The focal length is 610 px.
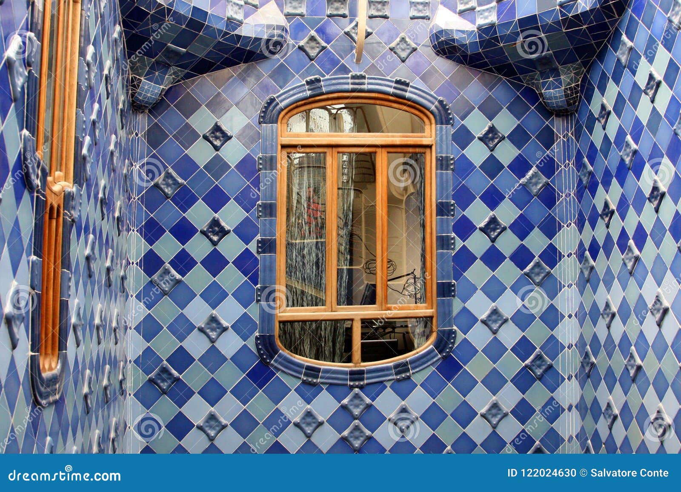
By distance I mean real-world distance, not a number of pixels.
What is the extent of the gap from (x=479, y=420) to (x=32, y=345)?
9.73ft

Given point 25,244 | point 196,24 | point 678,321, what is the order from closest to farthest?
point 25,244 → point 678,321 → point 196,24

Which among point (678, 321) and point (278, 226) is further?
point (278, 226)

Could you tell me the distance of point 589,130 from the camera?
13.4 feet

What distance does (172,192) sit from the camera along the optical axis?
412 centimetres

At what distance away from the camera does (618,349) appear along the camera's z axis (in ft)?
12.0

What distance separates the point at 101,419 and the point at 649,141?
11.1ft

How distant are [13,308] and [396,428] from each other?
275cm

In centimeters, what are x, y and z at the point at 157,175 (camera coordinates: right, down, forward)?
(-124, -48, 413)

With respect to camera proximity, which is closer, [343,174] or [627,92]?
[627,92]

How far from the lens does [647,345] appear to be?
3320 mm

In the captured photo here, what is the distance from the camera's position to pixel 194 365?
4.08 meters

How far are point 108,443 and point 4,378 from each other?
5.76 ft

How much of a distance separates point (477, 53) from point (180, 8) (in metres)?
1.99

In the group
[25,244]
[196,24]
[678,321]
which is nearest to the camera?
[25,244]

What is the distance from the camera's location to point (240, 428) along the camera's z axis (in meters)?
4.05

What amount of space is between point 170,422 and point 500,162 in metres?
2.89

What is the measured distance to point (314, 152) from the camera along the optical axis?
4.28 m

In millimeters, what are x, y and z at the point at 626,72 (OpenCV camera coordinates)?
(1677, -1020, 3566)

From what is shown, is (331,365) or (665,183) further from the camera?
(331,365)

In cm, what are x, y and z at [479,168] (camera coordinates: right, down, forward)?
(98, -54, 428)

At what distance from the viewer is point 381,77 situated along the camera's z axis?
4.27 metres

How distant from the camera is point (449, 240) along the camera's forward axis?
4234mm
